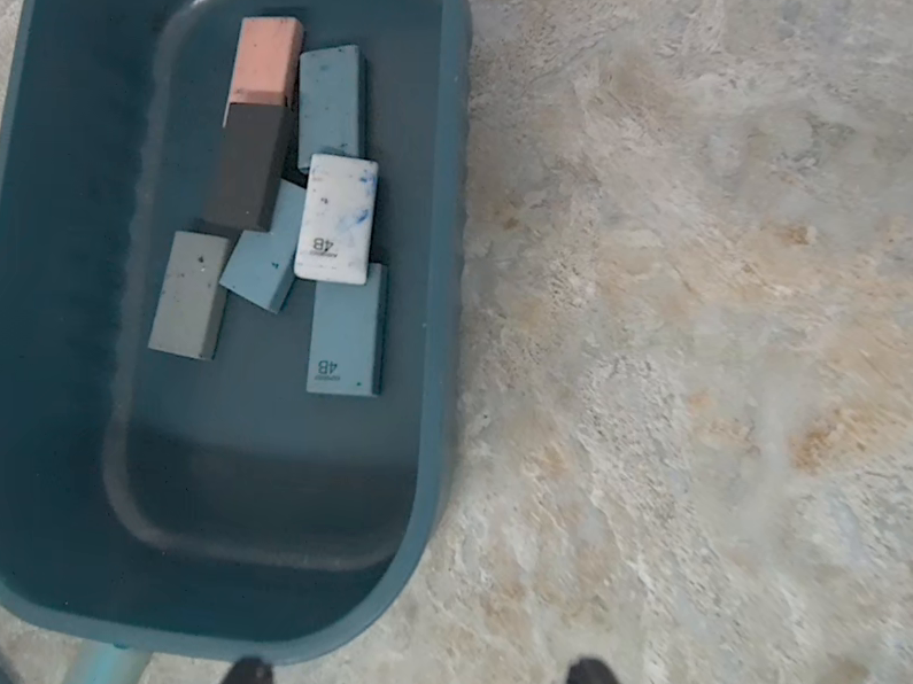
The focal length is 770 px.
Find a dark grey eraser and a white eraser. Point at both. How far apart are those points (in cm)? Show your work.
Dark grey eraser: at (256, 135), depth ≈ 29.1 cm
White eraser: at (340, 179), depth ≈ 28.2 cm
Difference across the image ≈ 3.6 cm
Depth difference = 29.1 − 28.2 = 0.9 cm
Total distance = √(difference across the image² + depth difference²) = √(3.6² + 0.9²) = 3.7 cm
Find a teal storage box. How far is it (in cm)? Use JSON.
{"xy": [187, 508], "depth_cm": 28.9}
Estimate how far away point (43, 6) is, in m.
0.283
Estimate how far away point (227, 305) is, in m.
0.302
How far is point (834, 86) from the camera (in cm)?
25.8
